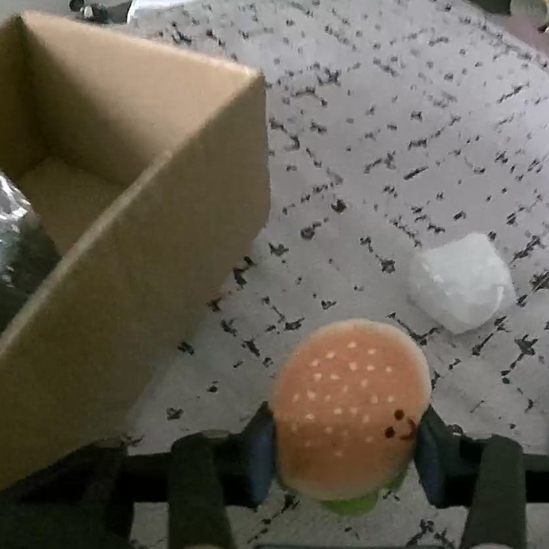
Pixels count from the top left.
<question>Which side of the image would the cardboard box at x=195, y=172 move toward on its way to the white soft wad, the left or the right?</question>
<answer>right</answer>
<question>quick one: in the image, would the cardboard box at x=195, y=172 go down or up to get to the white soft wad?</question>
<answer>down</answer>
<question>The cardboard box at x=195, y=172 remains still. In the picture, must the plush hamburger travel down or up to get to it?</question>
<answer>up</answer>
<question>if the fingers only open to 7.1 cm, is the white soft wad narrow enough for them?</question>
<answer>Yes</answer>
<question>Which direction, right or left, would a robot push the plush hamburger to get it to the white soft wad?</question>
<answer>right</answer>
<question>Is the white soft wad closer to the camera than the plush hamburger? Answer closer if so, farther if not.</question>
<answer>farther</answer>
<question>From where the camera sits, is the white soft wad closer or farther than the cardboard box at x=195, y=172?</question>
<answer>farther</answer>
